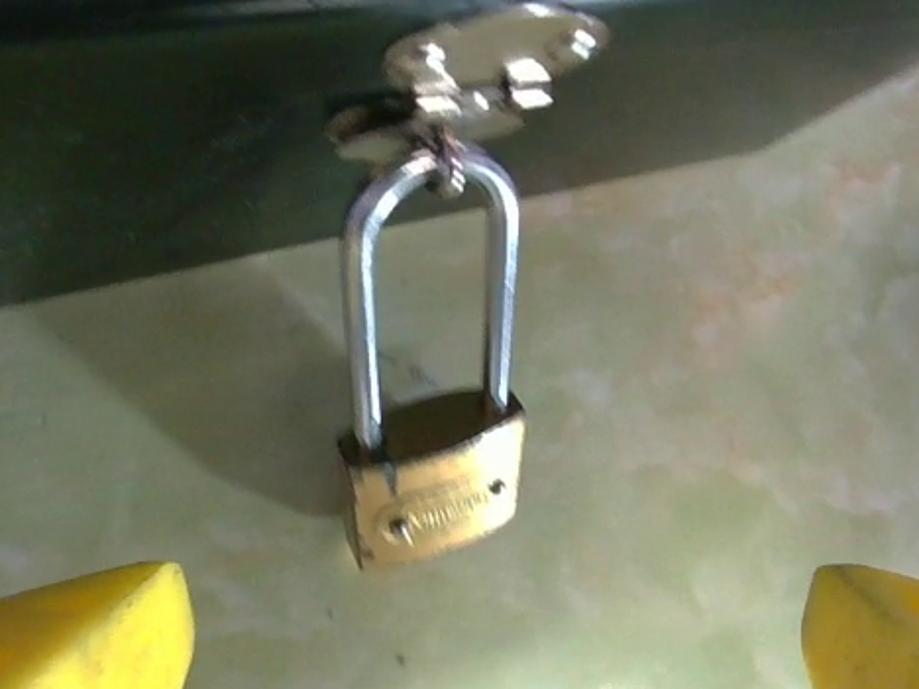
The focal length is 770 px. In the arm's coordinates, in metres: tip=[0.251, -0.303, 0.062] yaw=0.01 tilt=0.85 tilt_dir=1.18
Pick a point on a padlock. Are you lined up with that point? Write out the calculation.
Padlock: pixel (432, 501)
Going straight down, the gripper lands at: (416, 543)
Gap right in the picture ≈ 0.001 m
Gap up in the picture ≈ 0.007 m
Picture right, in the arm's axes = (cos(yaw), sin(yaw)) = (cos(0.01), sin(0.01)) = (1.000, 0.010)
Picture up, in the arm's axes = (-sin(yaw), cos(yaw)) = (-0.010, 1.000)
Move = gap right · picture right + gap up · picture up = 0.001 · (1.000, 0.010) + 0.007 · (-0.010, 1.000) = (0.001, 0.007) m
New position = tip + move = (0.251, -0.303) + (0.001, 0.007) = (0.252, -0.296) m
Distance to move = √(0.001² + 0.007²) = 0.007 m
Lined up (within 0.02 m)? 0.007 < 0.02, so yes
